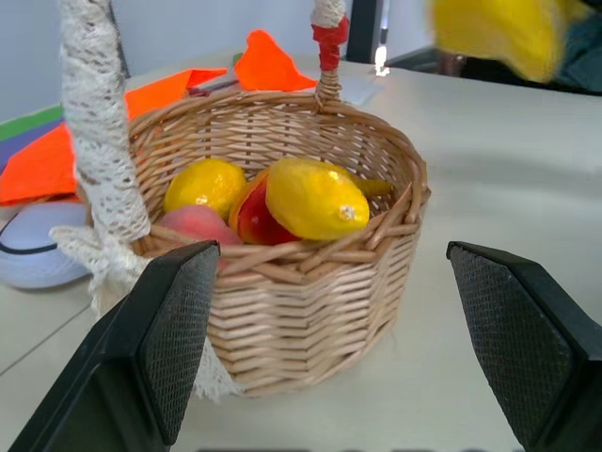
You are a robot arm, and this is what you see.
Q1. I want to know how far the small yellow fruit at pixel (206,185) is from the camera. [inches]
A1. 10.9 inches

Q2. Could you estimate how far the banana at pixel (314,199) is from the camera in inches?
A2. 5.7 inches

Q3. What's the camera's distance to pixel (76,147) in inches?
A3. 5.1 inches

